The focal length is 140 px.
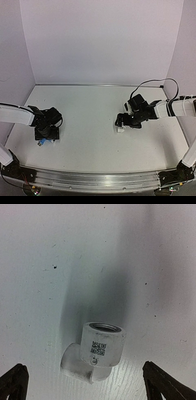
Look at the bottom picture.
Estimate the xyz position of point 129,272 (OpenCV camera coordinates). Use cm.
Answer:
(3.1, -2.9, 13.3)

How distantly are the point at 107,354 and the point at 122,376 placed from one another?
54 millimetres

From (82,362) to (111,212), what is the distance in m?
0.16

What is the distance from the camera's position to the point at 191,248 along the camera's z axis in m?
0.12

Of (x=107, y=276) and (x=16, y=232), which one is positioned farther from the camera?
(x=16, y=232)

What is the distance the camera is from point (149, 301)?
129 mm

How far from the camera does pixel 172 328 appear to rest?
0.403ft

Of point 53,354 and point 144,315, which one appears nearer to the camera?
point 144,315

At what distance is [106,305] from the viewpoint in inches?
5.47

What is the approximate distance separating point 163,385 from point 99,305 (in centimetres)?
9.4

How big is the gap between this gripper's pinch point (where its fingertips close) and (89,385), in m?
0.07

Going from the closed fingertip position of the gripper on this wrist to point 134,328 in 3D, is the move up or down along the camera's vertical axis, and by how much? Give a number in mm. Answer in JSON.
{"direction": "up", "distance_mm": 26}

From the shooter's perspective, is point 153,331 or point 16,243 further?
point 16,243

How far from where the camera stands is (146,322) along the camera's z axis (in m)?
0.13

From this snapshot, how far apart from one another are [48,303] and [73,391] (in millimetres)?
113

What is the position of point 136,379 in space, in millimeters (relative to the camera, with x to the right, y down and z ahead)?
(42, 81, 131)

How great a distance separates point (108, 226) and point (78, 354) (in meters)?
0.13

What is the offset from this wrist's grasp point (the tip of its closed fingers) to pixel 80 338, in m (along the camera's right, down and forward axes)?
(-0.012, -0.012, 0.052)

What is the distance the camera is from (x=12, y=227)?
17.3cm

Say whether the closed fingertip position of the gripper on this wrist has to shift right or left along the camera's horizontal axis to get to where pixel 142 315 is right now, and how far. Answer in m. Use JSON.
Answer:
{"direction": "right", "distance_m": 0.049}

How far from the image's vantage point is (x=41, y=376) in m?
0.16

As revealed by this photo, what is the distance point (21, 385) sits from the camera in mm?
76

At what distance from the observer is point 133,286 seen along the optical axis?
13.2cm

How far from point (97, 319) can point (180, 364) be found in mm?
101

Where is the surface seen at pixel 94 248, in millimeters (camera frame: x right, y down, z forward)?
(-3, -57, 141)
